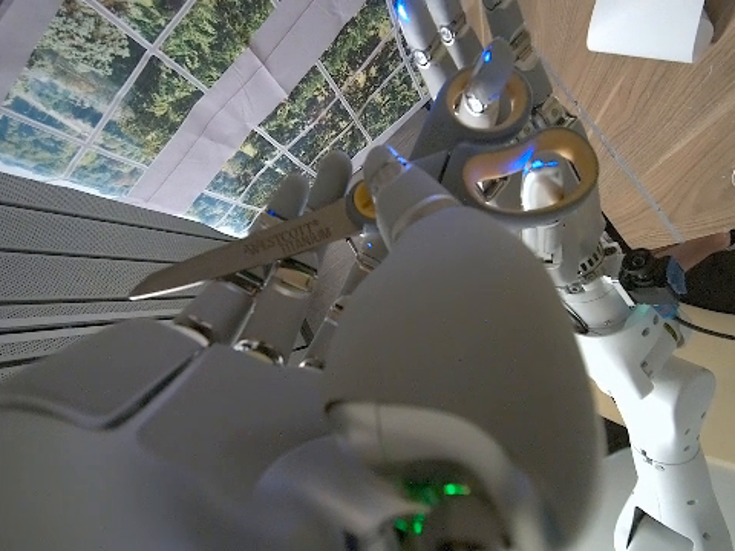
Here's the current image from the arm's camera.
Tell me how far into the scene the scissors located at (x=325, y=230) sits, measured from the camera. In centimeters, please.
13 cm

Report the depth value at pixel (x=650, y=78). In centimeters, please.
41 cm

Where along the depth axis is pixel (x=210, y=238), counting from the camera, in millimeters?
2074 mm

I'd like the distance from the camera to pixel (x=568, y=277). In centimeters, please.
27 cm

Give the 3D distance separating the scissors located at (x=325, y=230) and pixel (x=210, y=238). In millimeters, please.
2170 mm

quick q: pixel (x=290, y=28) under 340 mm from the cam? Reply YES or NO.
NO

